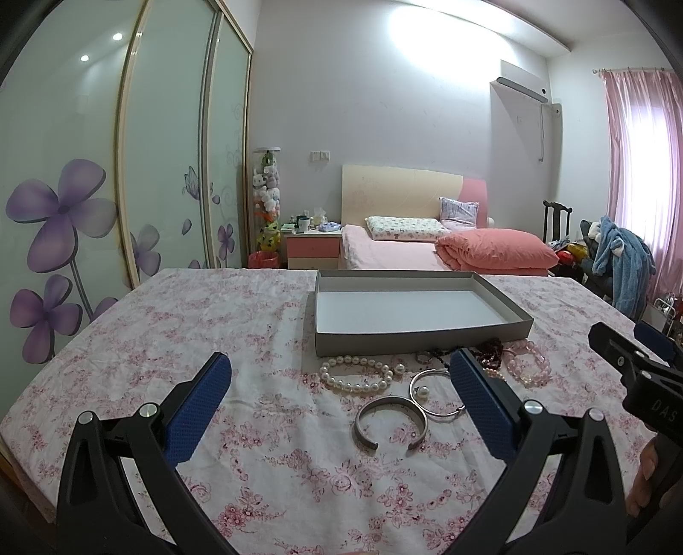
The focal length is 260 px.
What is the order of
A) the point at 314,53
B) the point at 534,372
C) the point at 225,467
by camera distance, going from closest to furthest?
the point at 225,467, the point at 534,372, the point at 314,53

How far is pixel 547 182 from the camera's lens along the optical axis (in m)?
2.355

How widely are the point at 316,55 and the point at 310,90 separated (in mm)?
411

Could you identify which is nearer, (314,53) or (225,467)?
(225,467)

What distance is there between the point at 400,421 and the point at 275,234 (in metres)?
2.145

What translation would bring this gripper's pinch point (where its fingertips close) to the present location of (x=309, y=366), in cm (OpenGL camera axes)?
(-3.6, -6.9, -16.5)

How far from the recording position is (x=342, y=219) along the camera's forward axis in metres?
2.360

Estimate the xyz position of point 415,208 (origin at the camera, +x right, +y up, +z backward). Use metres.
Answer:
(0.698, 0.652, -2.348)

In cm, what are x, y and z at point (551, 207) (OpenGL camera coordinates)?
(230.5, 76.4, -211.6)

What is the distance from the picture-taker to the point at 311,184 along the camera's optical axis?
2.306 meters

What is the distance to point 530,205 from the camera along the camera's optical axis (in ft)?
8.029

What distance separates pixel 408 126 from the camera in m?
2.144

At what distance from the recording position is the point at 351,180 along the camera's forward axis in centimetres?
225.5

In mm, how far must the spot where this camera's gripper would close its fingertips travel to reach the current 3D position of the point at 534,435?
99

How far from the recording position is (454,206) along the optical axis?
2256 millimetres

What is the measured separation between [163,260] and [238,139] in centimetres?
139.1

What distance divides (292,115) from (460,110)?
1.672m

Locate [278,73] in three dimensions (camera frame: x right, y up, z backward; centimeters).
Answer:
(-58.5, 192.4, -187.8)

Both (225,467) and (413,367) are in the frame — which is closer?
(225,467)

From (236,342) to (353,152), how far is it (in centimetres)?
227.3

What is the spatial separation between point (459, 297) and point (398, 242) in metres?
1.527

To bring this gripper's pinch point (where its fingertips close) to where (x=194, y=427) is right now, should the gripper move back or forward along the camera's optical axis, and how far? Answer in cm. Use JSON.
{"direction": "back", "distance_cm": 6.1}

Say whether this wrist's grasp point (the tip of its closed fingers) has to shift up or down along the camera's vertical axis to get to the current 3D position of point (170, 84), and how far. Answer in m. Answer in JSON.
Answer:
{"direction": "up", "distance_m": 1.001}

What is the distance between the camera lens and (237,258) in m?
2.144

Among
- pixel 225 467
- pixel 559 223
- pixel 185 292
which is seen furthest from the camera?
pixel 559 223

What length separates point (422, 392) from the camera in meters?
0.248
